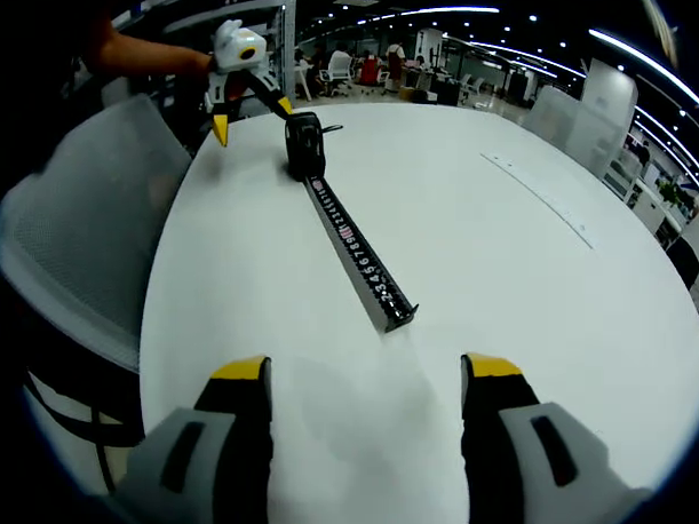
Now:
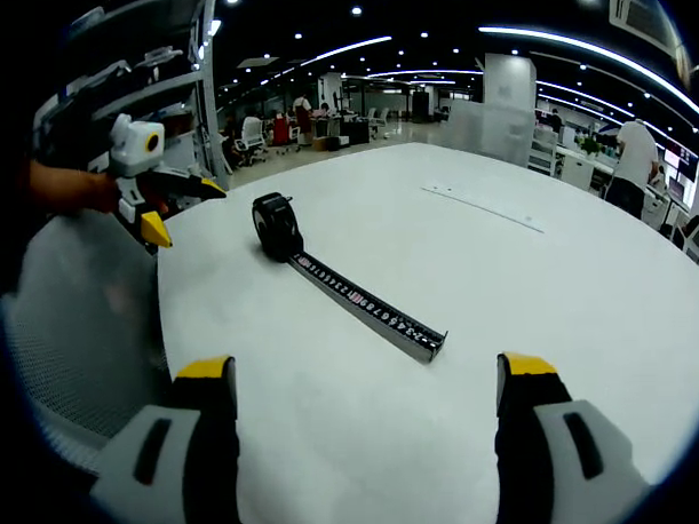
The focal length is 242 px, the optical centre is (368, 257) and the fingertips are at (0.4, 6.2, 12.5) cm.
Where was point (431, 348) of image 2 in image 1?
[392, 317]
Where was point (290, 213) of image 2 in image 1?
[316, 134]
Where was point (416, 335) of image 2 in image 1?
[385, 295]
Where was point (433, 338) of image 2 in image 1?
[400, 306]
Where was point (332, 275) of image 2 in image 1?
[335, 203]
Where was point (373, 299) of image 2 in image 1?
[361, 239]
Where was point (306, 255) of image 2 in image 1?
[322, 180]
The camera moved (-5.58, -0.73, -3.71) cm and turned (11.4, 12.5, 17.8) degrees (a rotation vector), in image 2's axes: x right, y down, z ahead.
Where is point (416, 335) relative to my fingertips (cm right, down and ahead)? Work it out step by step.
Same point in image 1: (385, 295)
Lens distortion: small
Corrected for the turn = (385, 295) rotated by (-11.4, -12.5, -17.8) degrees = (351, 347)
Disparity in x = 351 - 416 = -65 px
Pixels from centre = 351 - 368 = -17 px
Depth = (focal length · move right - pixels from centre · move ahead) / disparity = (242 · (-5.58) - (-17) · (-3.71)) / (-65) = (-1350.36 - 63.07) / (-65) = -1413.43 / (-65) = 21.7 cm
Right of the camera ≈ 4.6 cm
Down from the camera ≈ 7.3 cm
From the fingertips = (right, down, depth) - fingertips = (4.6, 7.3, 21.7) - (0.4, 6.2, 12.5) = (4.2, 1.1, 9.2) cm
Would closing now pinch that exact spot? no
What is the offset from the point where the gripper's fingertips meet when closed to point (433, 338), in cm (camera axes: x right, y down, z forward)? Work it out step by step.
Same point in image 1: (400, 306)
Lens distortion: small
Corrected for the turn = (400, 306) rotated by (-11.4, -12.5, -17.8) degrees = (370, 353)
Disparity in x = 370 - 433 = -63 px
Pixels from centre = 370 - 368 = 2 px
Depth = (focal length · move right - pixels from centre · move ahead) / disparity = (242 · (-5.58) - 2 · (-3.71)) / (-63) = (-1350.36 - (-7.42)) / (-63) = -1342.94 / (-63) = 21.3 cm
Right of the camera ≈ 6.1 cm
Down from the camera ≈ 7.5 cm
From the fingertips = (right, down, depth) - fingertips = (6.1, 7.5, 21.3) - (0.4, 6.2, 12.5) = (5.7, 1.3, 8.8) cm
Would closing now pinch that exact spot? no
